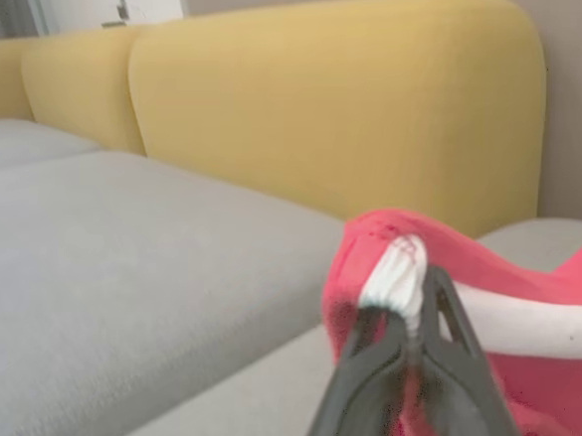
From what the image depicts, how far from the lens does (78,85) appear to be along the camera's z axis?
1.84 metres

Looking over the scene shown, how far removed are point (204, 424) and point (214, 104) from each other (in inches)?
34.61

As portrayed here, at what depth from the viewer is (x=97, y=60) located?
1.63 metres

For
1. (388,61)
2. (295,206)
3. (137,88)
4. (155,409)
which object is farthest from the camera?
(137,88)

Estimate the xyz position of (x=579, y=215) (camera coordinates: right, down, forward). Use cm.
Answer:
(52.9, -0.9, 80.9)

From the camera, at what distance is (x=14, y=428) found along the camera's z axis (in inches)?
18.74

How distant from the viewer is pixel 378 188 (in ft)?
2.54

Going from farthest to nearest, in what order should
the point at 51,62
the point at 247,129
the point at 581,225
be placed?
the point at 51,62 → the point at 247,129 → the point at 581,225

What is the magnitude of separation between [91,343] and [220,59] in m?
0.70

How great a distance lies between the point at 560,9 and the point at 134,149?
4.127 ft

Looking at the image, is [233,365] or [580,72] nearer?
[233,365]

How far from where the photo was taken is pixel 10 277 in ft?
2.33

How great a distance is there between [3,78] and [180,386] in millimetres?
2347

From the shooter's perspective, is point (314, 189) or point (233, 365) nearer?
point (233, 365)

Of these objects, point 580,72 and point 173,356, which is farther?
point 580,72

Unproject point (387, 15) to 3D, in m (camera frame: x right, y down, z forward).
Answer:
(0.143, -0.302, 0.721)

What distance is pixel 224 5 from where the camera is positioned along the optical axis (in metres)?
1.59

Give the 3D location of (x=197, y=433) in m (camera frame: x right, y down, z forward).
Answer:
(-0.065, 0.155, 0.362)

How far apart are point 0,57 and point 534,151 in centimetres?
239.3

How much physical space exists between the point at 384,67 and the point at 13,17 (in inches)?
125.51

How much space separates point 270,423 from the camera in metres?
0.35

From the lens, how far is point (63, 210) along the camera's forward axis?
3.135 ft

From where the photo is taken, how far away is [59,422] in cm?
48.1
